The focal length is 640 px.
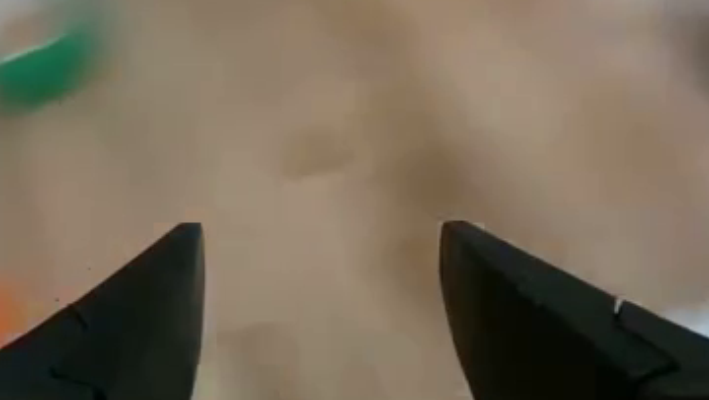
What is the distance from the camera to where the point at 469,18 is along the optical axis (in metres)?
0.28

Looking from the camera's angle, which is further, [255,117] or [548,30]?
[548,30]

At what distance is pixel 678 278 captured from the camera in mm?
250

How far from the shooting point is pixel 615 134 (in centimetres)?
26.9

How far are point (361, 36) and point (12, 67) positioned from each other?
0.15 meters

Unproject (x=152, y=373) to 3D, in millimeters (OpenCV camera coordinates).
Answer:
(-23, 20, 73)

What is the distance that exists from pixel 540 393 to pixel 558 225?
182mm

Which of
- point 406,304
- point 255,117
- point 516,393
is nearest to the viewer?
point 516,393

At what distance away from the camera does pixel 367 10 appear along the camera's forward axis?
28.3cm

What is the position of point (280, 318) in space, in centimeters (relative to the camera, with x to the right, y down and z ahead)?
(-2.8, 4.3, 23.6)

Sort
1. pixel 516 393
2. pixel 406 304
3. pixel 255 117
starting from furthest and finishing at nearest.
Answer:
1. pixel 255 117
2. pixel 406 304
3. pixel 516 393

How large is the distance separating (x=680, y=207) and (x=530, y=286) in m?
0.20

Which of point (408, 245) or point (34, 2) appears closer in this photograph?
point (408, 245)

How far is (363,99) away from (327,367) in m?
0.11

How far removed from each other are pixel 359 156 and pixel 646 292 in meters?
0.12

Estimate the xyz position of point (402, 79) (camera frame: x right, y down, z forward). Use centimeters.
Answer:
(2.0, -5.1, 27.3)

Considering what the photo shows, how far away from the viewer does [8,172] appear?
0.25 m

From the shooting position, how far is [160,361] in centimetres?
7.5

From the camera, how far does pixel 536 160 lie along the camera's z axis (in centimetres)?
26.3

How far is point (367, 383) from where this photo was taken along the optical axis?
231mm

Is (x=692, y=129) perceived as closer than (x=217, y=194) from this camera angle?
No

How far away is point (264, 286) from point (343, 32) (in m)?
0.12

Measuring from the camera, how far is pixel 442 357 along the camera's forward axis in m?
0.23
